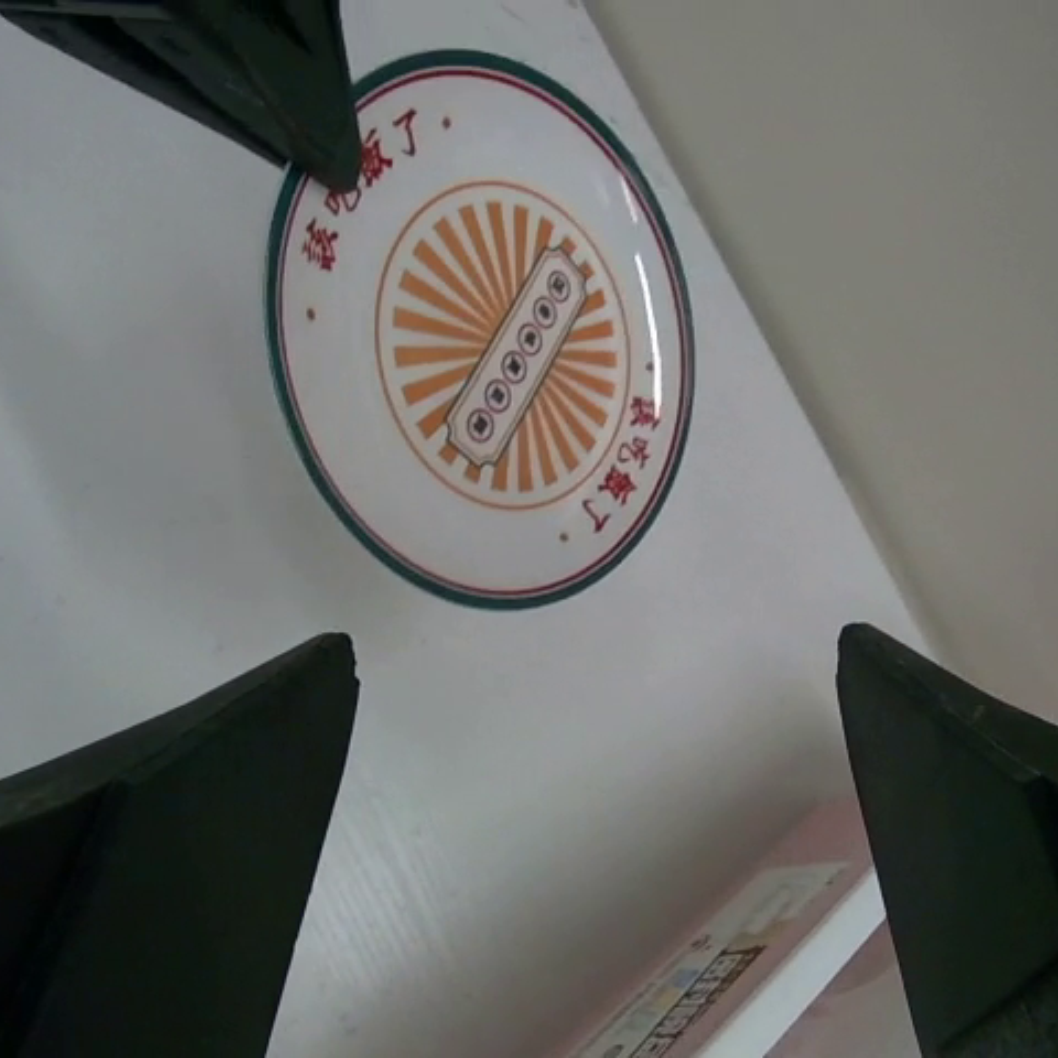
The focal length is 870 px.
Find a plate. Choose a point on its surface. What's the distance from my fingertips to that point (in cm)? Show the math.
Where the fingertips would meet: at (595, 648), depth ≈ 14.9 cm
Plate: at (481, 342), depth ≈ 26.7 cm
Ahead = object depth - fingertip depth = 26.7 - 14.9 = 11.8 cm
Right of the fingertips ≈ -3.9 cm
Down from the fingertips ≈ -7.8 cm
Total distance = sqrt(ahead^2 + right^2 + down^2) = sqrt(11.8^2 + (-3.9)^2 + (-7.8)^2) = 14.7 cm
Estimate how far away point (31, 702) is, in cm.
33.6
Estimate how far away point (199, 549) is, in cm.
38.4
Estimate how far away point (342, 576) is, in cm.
41.5
